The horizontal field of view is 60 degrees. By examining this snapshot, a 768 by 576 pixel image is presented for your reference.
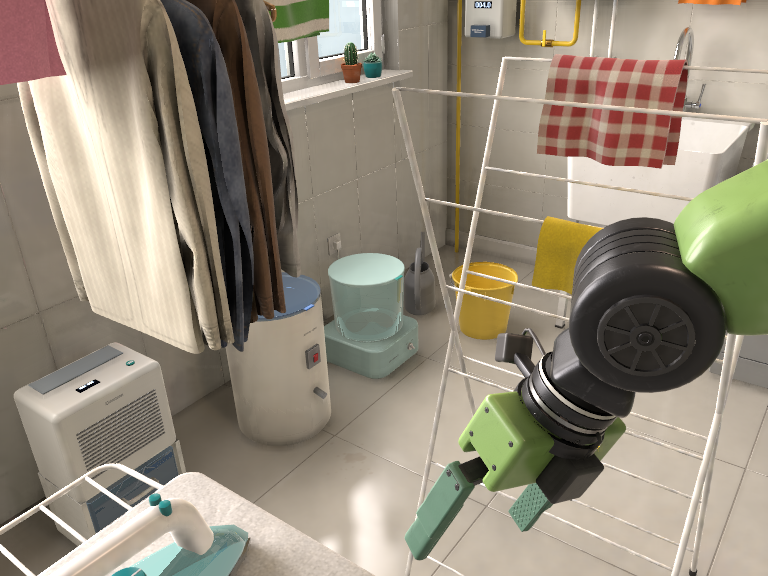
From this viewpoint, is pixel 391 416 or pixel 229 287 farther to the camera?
pixel 391 416

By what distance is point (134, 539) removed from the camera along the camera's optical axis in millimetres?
632

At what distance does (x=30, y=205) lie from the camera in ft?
6.133

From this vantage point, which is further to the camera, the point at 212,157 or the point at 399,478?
the point at 399,478

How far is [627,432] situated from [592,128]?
65.1cm

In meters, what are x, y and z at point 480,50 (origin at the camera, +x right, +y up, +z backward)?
(0.477, 1.174, -3.288)

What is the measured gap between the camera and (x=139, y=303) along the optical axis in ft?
4.344

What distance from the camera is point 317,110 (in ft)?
8.937

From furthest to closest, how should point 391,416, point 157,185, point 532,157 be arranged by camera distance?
point 532,157 → point 391,416 → point 157,185

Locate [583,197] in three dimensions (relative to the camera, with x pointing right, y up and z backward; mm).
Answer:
(790, 359, -2634)

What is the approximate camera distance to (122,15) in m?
1.020

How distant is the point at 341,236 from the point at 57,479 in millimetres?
1622

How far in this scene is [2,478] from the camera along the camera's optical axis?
6.543 feet

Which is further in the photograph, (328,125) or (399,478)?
(328,125)

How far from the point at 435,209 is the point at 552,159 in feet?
2.310

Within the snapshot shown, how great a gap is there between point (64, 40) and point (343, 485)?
1.504 m

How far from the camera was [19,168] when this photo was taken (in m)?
1.821

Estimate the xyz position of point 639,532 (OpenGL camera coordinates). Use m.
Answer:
(0.733, -0.701, -1.907)

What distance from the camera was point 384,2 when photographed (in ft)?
9.902

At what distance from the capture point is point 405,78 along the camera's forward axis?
3.062 meters

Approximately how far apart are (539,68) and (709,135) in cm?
84.6

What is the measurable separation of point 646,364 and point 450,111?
10.769 ft

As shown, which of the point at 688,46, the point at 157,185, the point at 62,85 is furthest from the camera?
the point at 688,46
